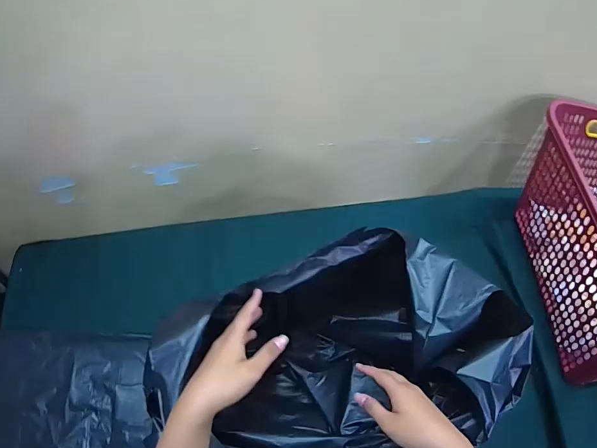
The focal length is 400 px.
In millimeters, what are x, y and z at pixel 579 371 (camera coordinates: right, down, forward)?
(539, 273, 575)

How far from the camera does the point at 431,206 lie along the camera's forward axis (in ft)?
2.95

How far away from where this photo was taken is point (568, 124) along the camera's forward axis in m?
0.70

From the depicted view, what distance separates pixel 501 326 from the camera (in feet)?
1.63

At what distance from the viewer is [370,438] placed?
49.4 cm

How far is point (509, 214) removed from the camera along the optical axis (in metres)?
0.86

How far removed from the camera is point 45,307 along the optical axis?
75.9cm

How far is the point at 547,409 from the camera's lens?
2.014ft

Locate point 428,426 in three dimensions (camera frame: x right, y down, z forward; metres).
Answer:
(0.143, 0.223, 0.378)

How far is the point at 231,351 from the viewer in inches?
15.94

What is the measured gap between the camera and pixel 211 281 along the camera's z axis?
0.81 m

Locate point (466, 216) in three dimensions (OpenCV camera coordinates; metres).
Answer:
(0.396, -0.024, 0.877)

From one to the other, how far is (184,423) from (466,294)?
407 millimetres
